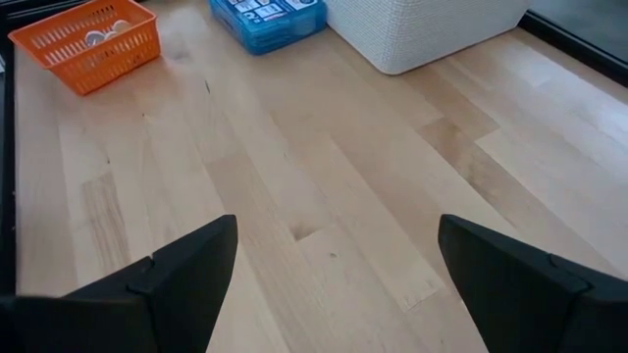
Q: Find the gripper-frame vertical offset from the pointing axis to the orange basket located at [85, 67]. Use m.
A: In the gripper frame, the vertical correction needed to align with the orange basket located at [85, 67] is 0.045 m up.
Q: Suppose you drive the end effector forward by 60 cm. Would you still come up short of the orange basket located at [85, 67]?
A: Nope.
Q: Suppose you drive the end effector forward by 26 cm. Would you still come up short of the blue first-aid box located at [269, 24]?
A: Yep.
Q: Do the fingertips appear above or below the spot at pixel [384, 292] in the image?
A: The fingertips appear above the spot at pixel [384, 292] in the image.
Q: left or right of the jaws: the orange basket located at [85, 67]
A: In this image, the orange basket located at [85, 67] sits on the gripper's left.
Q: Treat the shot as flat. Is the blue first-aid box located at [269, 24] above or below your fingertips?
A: The blue first-aid box located at [269, 24] appears above the fingertips in the shot.
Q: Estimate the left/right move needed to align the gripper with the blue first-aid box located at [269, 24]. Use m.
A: Centering the tool tip on the blue first-aid box located at [269, 24] calls for a sideways translation of 0.071 m to the left.
